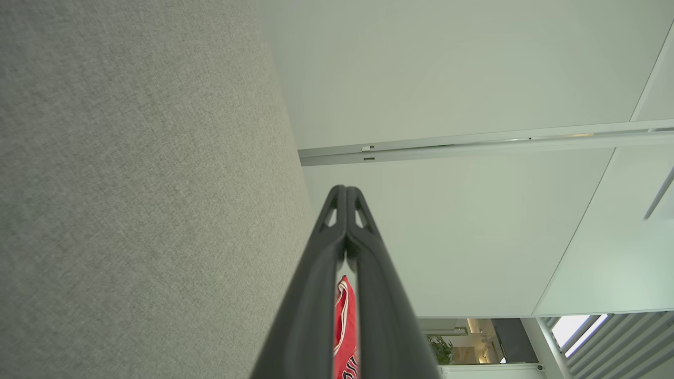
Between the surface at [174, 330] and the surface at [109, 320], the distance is five centimetres.
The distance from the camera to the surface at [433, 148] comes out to seventy-five centimetres.
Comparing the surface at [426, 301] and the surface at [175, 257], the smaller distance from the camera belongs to the surface at [175, 257].
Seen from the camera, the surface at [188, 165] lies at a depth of eighteen centimetres.
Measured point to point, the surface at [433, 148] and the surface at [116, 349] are seventy-six centimetres apart.
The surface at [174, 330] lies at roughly seventeen centimetres from the camera.
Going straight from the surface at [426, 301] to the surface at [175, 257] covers one hundred twenty-one centimetres.
